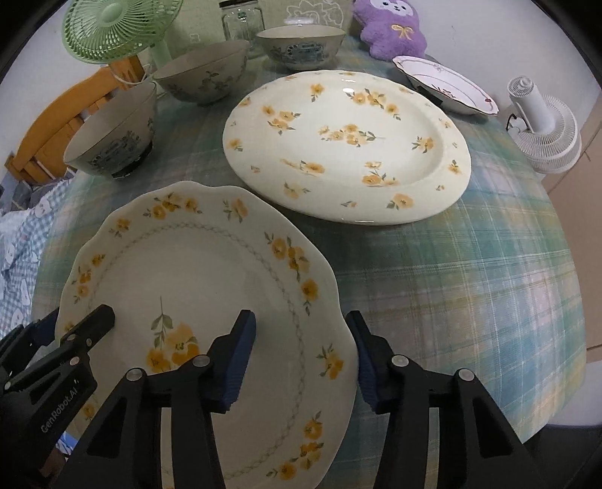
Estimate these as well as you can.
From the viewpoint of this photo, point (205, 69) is 16.5 centimeters away.
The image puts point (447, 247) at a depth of 14.5 centimeters.
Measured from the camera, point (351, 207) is 12.2 centimeters away.
